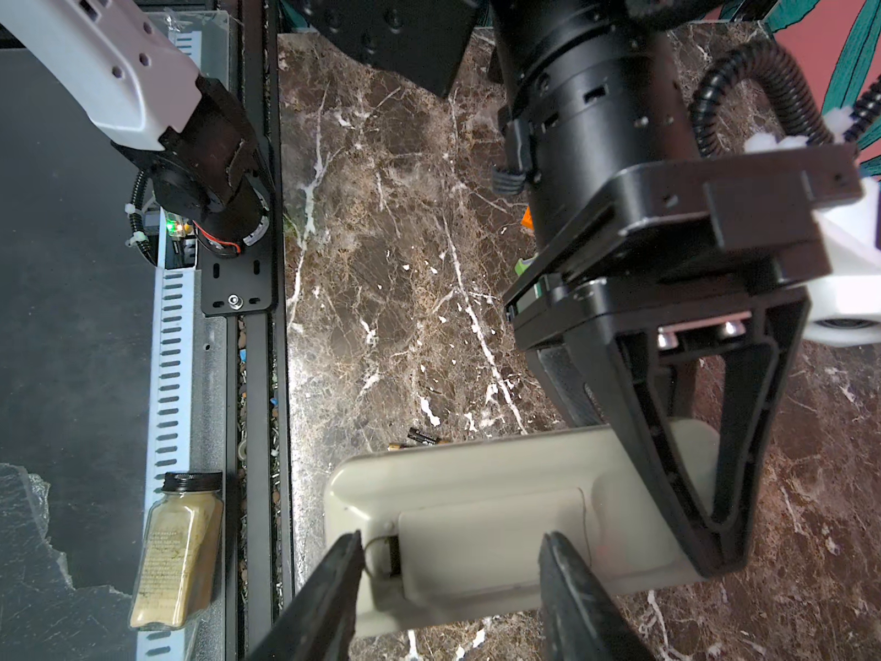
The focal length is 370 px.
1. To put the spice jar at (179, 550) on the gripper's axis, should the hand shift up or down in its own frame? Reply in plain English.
It's down.
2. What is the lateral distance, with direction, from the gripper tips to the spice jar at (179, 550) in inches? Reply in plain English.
8.2 inches to the left, roughly.
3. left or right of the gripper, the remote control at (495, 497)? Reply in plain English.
right
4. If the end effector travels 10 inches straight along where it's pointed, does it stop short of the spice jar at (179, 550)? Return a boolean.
False
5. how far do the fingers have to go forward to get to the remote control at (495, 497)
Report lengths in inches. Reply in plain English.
Looks like 0.7 inches.
